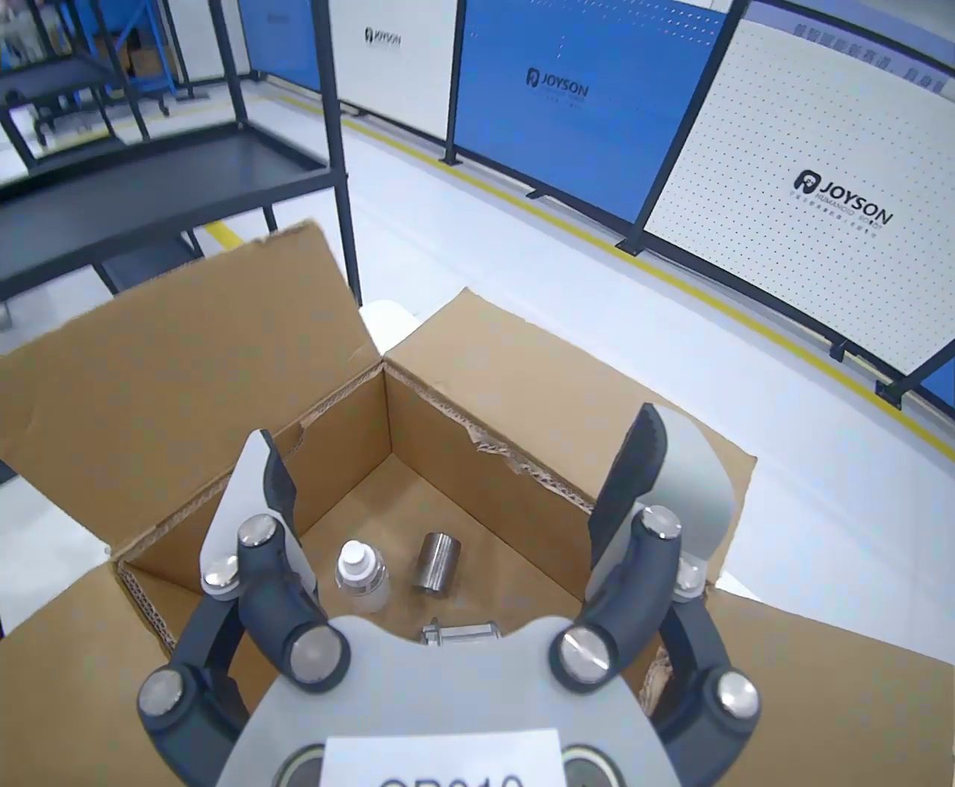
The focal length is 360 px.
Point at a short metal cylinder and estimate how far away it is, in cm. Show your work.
Pixel: (439, 564)
Endpoints: (417, 559), (456, 569)
Size in pixels = √((456 - 417)² + (569 - 559)²) = 40 px
Real size ≈ 3.7 cm
Distance from the camera = focal length × real size / size in pixels = 360 × 3.7 / 40 = 33.3 cm
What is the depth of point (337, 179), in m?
0.60
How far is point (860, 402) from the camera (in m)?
1.50
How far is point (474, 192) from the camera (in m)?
2.34
